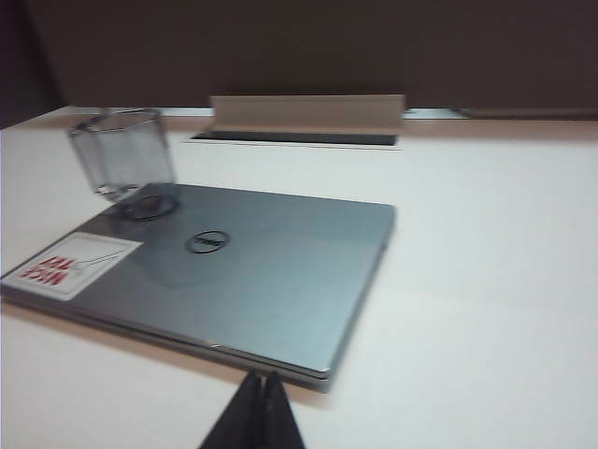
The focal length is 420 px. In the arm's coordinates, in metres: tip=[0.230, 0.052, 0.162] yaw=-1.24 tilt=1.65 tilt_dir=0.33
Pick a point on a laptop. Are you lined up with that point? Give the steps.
Laptop: at (246, 280)
Going straight down, the gripper lands: below the picture
Offset right in the picture: about -0.054 m
Offset up in the picture: about 0.222 m
Picture right, in the arm's axes = (cos(yaw), sin(yaw)) = (cos(-1.24), sin(-1.24)) = (0.325, -0.946)
Picture up, in the arm's axes = (-sin(yaw), cos(yaw)) = (0.946, 0.325)
Move = offset right * picture right + offset up * picture up = -0.054 * (0.325, -0.946) + 0.222 * (0.946, 0.325) = (0.192, 0.123) m
Target = tip + move = (0.230, 0.052) + (0.192, 0.123) = (0.422, 0.175) m
Distance to move = sqrt(0.192^2 + 0.123^2) = 0.228 m
Lined up (within 0.02 m)? 0.228 >= 0.02, so no
